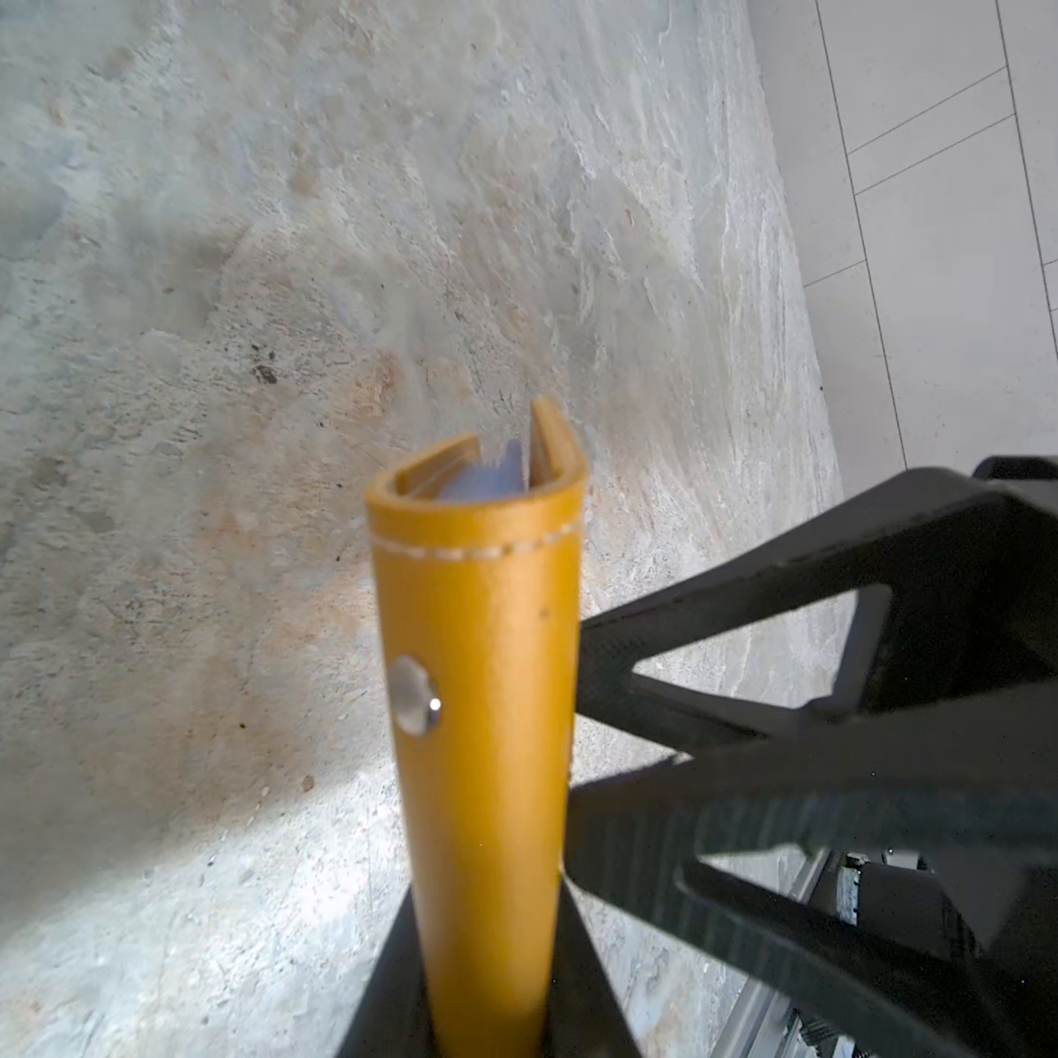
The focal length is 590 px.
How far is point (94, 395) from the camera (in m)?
0.139
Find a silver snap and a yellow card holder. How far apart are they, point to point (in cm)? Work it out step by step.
Silver snap: pixel (414, 710), depth ≈ 5.1 cm
Yellow card holder: pixel (475, 622), depth ≈ 4.8 cm
Gap across the image ≈ 0.9 cm
Depth gap = 5.1 - 4.8 = 0.3 cm
Straight-line distance = √(gap across the image² + depth gap²) = √(0.9² + 0.3²) = 0.9 cm
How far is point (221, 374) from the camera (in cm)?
16.1
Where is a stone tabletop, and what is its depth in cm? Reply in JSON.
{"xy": [33, 458], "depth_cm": 12.9}
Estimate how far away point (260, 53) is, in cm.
18.2
